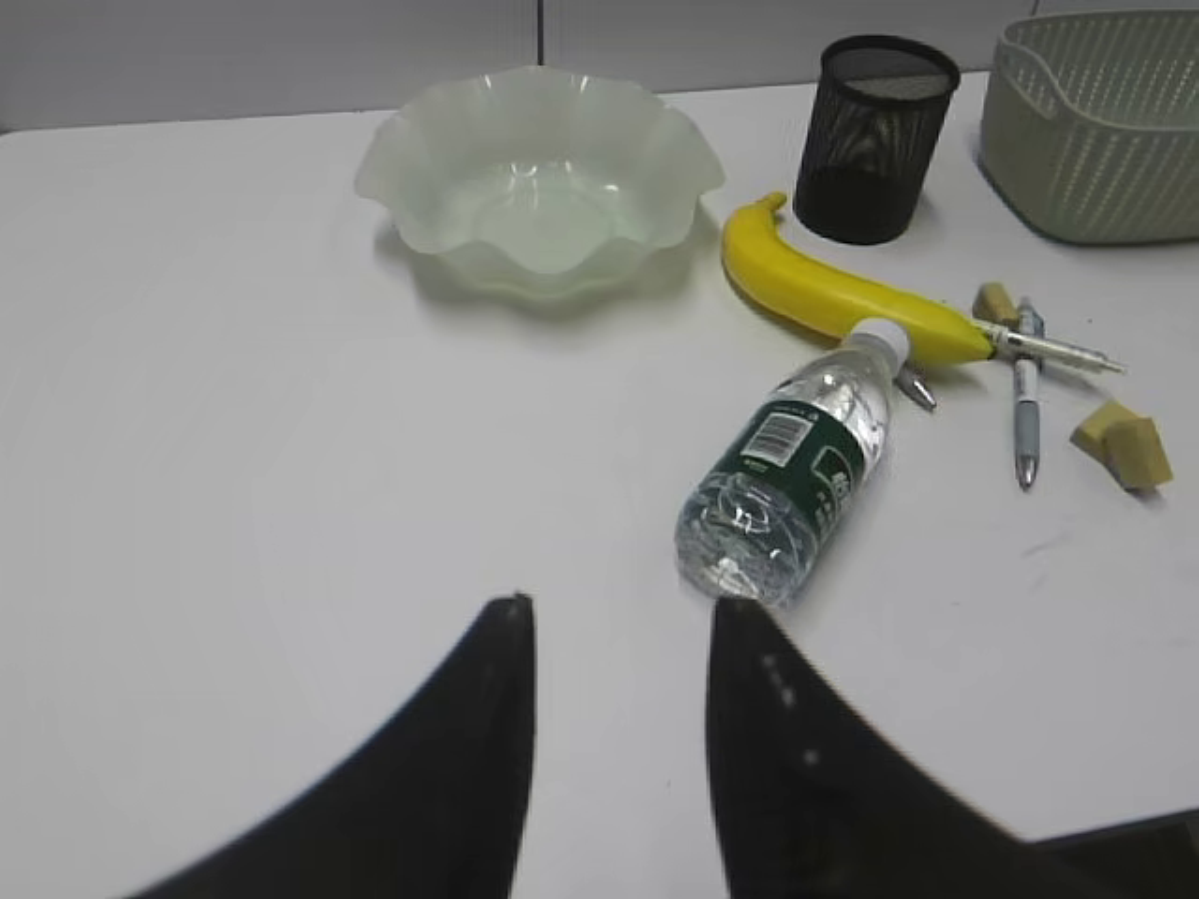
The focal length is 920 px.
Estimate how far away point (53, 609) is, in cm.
39.2
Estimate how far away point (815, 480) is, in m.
0.384
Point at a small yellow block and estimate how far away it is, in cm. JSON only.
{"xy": [1089, 435], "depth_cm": 46.6}
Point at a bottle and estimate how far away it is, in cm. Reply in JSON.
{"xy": [755, 525], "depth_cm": 36.4}
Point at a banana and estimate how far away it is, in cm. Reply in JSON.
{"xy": [789, 281], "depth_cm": 51.3}
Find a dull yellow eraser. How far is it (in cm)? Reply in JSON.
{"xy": [1138, 463], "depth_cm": 44.4}
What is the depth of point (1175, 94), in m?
0.675
